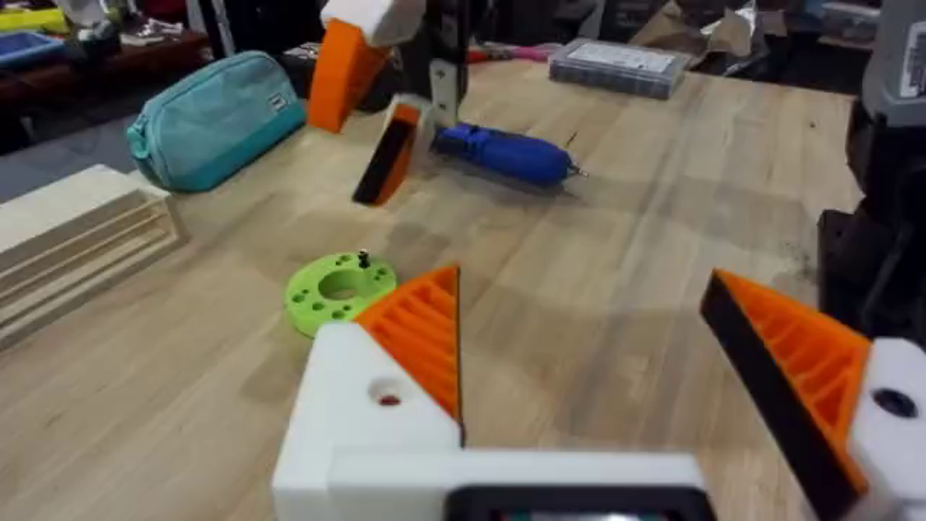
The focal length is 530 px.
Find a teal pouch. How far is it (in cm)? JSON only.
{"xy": [210, 123], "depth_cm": 57.2}
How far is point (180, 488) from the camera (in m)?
0.305
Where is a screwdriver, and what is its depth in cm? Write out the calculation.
Position in the image: (528, 159)
Edge pixels: (504, 174), (516, 135)
Apparent size = √((516 - 504)² + (174 - 135)²) = 41 px
True size ≈ 4.3 cm
Distance from the camera = focal length · true size / apparent size = 530 · 4.3 / 41 = 55.6 cm
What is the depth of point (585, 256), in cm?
47.8
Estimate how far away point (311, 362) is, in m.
0.157
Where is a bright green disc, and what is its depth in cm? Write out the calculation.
Position in the image: (333, 288)
Edge pixels: (289, 312), (386, 263)
Apparent size = √((386 - 289)² + (312 - 263)²) = 109 px
True size ≈ 8.6 cm
Distance from the camera = focal length · true size / apparent size = 530 · 8.6 / 109 = 41.8 cm
